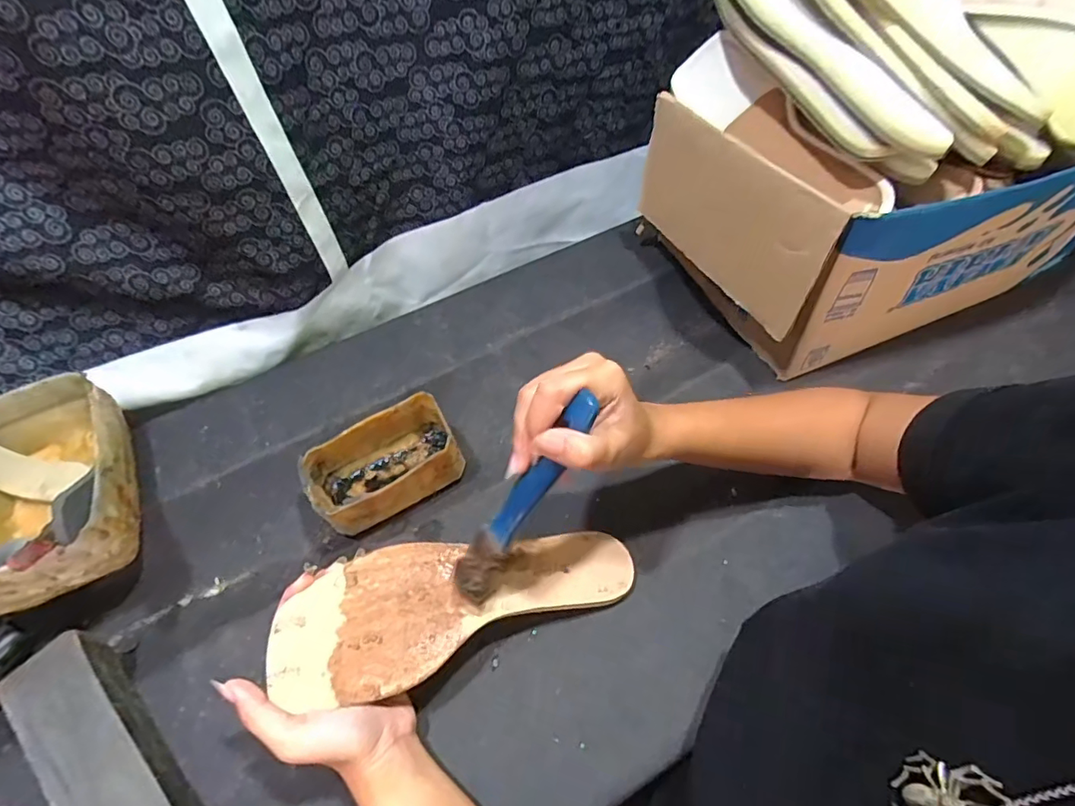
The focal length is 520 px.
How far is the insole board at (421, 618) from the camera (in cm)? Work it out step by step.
Opposite edges: (266, 662), (627, 549)
Actual span ≈ 25.8 cm
Span in the image = sqrt((627 - 266)^2 + (662 - 549)^2) = 378 px
Depth = focal length * actual span / span in the image = 520 * 25.8 / 378 = 35.5 cm
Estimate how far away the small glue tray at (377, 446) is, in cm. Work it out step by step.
Opposite edges: (310, 504), (451, 429)
Actual span ≈ 14.0 cm
Span in the image = sqrt((451 - 310)^2 + (504 - 429)^2) = 160 px
Depth = focal length * actual span / span in the image = 520 * 14.0 / 160 = 45.5 cm
